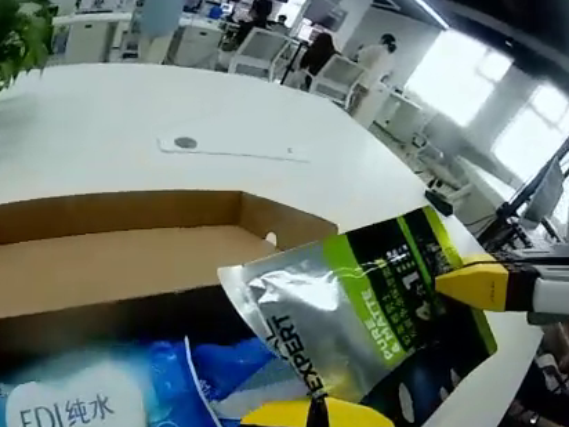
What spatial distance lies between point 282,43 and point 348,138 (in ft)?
6.635

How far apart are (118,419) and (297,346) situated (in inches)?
4.51

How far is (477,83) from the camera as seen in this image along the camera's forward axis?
3.709m

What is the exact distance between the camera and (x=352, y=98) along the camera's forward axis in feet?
11.046

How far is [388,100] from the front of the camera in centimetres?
415.2

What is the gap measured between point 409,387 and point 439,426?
0.581 ft

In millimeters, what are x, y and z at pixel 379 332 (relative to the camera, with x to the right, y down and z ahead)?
(48, 60, 133)

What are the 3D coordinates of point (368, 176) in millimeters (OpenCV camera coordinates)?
(191, -90, 654)

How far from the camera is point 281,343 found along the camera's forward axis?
0.374 feet

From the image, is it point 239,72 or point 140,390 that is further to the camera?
point 239,72

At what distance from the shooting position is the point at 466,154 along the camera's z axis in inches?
145.61

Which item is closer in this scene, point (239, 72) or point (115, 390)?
point (115, 390)

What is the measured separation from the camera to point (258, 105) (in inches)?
30.07

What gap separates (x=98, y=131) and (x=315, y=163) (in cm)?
42.3

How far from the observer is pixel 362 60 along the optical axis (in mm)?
3024

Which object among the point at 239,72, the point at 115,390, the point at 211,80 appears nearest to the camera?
the point at 115,390

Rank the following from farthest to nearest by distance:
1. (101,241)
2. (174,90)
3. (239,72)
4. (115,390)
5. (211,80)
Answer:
(239,72) > (211,80) > (174,90) > (101,241) > (115,390)

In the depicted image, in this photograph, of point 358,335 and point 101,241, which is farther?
point 101,241

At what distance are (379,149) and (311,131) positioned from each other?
268 mm

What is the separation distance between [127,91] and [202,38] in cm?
241.4

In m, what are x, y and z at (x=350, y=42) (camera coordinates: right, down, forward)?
(1.268, -3.808, 5.456)

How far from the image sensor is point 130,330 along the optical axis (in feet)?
0.497

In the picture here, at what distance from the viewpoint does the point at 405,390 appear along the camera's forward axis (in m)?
0.136
